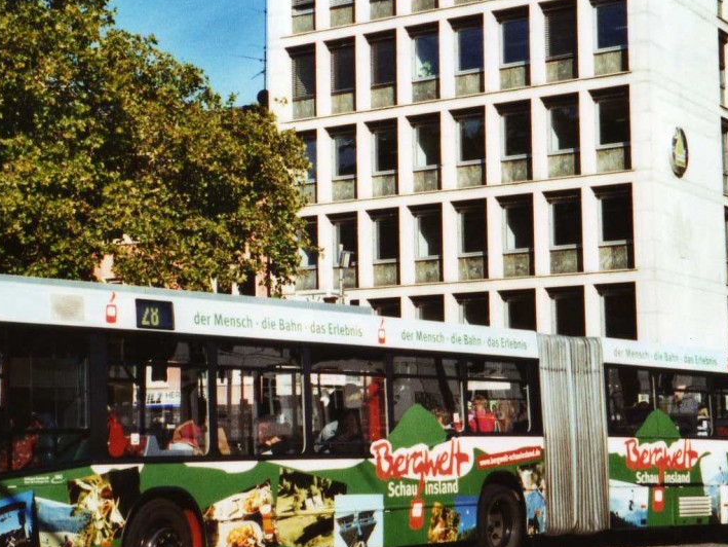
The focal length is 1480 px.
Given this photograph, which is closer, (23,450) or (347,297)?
(23,450)

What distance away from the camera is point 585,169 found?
47.4m

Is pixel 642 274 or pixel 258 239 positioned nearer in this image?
pixel 258 239

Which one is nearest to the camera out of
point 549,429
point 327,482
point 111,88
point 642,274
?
point 327,482

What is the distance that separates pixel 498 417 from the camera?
18.6 meters

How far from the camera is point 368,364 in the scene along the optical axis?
54.1 feet

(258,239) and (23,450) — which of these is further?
(258,239)

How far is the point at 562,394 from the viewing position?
19.5 metres

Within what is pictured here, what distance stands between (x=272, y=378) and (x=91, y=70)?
56.8ft

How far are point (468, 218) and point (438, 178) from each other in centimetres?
174

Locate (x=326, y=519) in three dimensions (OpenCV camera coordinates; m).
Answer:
(-0.40, 2.59, 15.62)

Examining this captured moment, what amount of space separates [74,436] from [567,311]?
3596 cm

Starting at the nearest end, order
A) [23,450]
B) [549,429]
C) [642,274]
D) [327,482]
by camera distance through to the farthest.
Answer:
[23,450] < [327,482] < [549,429] < [642,274]

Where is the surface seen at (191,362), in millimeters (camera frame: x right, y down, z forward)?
(-1645, 848, 14065)

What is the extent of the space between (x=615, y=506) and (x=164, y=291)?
8.26 m

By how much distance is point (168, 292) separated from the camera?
14748 millimetres

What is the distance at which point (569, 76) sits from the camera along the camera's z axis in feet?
158

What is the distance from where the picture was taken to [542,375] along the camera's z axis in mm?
19249

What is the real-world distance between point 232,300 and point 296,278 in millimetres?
34741

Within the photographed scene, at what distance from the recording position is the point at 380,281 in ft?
167

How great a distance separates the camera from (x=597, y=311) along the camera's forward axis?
154 feet

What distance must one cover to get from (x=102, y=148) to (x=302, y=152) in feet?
22.0

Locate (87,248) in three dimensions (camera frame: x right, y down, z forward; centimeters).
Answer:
(-540, -49, 2873)
